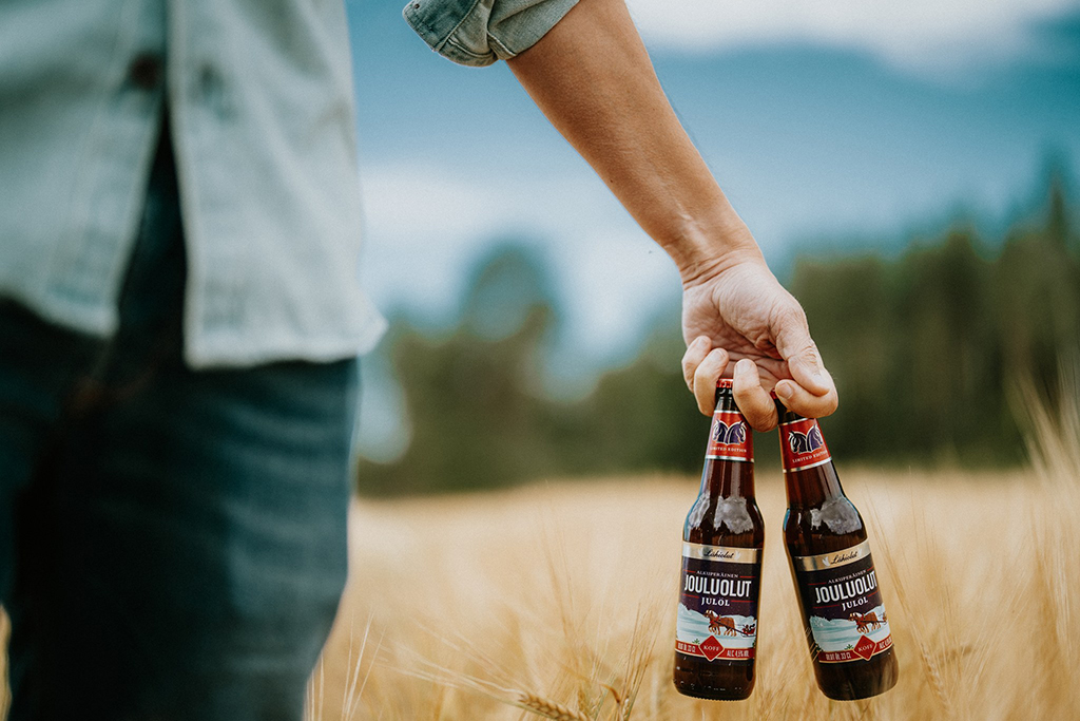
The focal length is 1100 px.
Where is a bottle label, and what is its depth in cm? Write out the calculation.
Position in the image: (843, 605)
Edges: (827, 553), (859, 661)
Span in the image = √((859 − 827)² + (661 − 553)²) = 113 px
Real span ≈ 8.0 cm
Depth = focal length × real span / span in the image = 1100 × 8.0 / 113 = 77.9 cm
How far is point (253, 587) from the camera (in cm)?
50.6
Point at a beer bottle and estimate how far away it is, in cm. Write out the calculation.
Position in the image: (721, 566)
Edges: (713, 697), (730, 381)
Span in the image = √((730 − 713)² + (697 − 381)²) = 316 px
Real span ≈ 22.8 cm
Depth = focal length × real span / span in the image = 1100 × 22.8 / 316 = 79.4 cm
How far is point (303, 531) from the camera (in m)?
0.518
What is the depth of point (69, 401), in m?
0.485
